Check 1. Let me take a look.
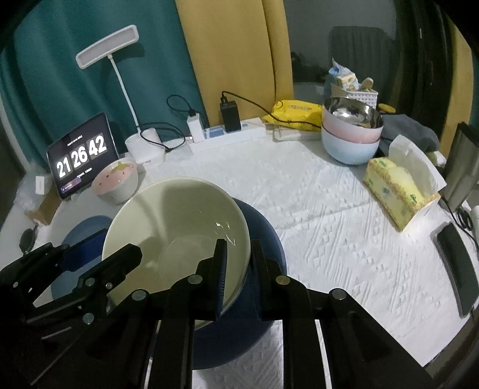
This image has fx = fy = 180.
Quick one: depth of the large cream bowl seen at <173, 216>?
6.3 in.
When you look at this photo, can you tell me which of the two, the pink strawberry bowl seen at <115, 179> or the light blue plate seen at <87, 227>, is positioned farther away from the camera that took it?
The pink strawberry bowl.
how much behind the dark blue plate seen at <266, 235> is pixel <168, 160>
10.9 in.
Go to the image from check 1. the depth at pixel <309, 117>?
13.9 in.
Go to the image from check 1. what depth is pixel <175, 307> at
2.3 in.
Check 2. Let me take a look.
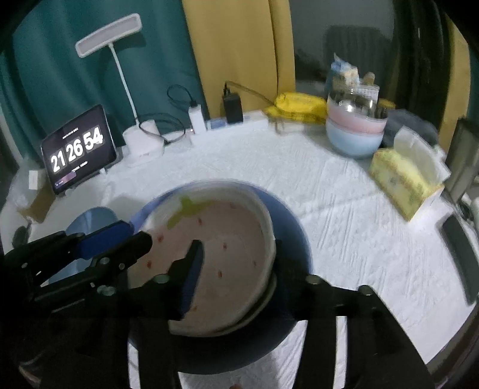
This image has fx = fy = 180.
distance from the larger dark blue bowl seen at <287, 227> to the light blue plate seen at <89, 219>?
12.0 in.
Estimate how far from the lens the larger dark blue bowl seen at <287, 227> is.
5.3 in.
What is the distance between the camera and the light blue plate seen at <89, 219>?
9.3 in.
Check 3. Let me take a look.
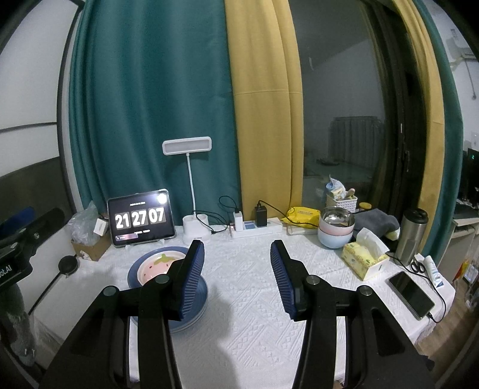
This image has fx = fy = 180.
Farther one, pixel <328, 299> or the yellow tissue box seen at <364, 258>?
The yellow tissue box seen at <364, 258>.
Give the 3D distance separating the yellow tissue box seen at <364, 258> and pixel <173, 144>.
24.6 in.
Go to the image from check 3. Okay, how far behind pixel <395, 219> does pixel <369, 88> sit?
16.8 in.
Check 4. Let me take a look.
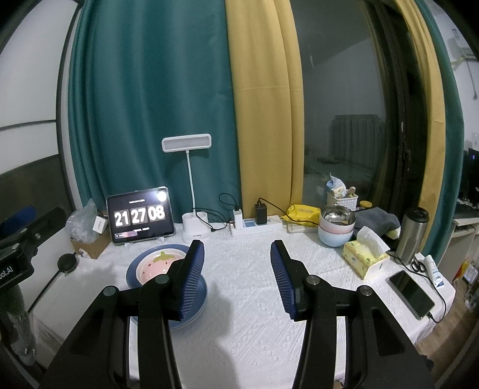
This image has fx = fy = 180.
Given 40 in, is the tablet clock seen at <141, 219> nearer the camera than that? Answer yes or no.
Yes.
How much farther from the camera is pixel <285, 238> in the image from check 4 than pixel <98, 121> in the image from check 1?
8.5 in.
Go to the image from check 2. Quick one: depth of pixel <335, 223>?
8.4 in.
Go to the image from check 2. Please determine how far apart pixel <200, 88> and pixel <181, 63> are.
3.5 in.
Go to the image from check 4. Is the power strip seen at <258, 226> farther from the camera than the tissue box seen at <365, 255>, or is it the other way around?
The power strip.
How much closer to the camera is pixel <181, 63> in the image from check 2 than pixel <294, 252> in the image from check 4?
6.6 in.
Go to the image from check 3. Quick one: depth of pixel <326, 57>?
32.5 in.
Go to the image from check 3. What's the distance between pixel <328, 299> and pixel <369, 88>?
57.2 in.
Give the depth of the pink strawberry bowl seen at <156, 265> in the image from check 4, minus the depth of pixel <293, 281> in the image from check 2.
11.6 in.
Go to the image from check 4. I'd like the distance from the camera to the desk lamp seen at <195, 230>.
24.9 in.
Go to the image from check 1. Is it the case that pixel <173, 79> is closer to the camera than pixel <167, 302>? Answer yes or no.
No.
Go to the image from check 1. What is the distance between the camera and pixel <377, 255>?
7.0 in.
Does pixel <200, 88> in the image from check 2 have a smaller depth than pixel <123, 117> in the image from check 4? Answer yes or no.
Yes.
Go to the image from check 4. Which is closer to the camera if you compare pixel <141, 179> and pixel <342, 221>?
Pixel <342, 221>.
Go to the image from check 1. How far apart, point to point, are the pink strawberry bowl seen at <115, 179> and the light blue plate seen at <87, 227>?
5.9 in.
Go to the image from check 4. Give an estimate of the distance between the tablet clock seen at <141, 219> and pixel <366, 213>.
32.2 in.
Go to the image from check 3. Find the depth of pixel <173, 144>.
20.7 in.
